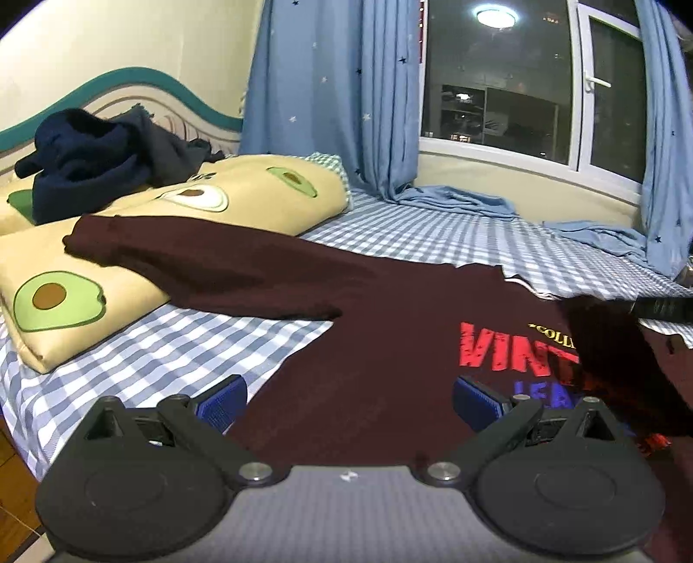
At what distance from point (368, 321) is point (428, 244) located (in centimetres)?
44.0

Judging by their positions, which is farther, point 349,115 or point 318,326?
point 349,115

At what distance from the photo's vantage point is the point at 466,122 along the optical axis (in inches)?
53.03

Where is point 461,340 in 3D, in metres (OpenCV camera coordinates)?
(0.128, 0.047, 0.353)

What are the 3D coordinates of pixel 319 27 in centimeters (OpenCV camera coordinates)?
(-15.4, -135.7, 116.3)

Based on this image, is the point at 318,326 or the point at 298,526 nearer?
the point at 298,526

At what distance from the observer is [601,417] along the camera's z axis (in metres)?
0.070

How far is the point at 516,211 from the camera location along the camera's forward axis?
1.326m

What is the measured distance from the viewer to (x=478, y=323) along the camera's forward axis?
15.33 inches

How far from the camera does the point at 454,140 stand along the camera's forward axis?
55.02 inches

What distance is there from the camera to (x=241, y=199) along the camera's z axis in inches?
21.59

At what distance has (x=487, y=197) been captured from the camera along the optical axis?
129.3 cm

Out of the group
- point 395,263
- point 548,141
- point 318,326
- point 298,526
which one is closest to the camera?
point 298,526

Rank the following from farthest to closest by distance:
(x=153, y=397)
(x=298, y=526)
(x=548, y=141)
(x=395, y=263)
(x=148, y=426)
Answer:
1. (x=548, y=141)
2. (x=395, y=263)
3. (x=153, y=397)
4. (x=148, y=426)
5. (x=298, y=526)

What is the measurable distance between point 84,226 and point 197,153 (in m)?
0.538

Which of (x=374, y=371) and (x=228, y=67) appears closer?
(x=374, y=371)

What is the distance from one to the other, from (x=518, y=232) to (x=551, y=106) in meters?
0.831

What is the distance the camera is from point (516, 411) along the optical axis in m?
0.082

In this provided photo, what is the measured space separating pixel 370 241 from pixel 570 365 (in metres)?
0.513

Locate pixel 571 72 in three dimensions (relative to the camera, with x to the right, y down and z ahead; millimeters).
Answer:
(1116, -1149, 1011)

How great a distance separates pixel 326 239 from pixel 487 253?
0.384 metres

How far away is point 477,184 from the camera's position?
134.8 centimetres

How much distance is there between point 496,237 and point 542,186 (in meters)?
0.664
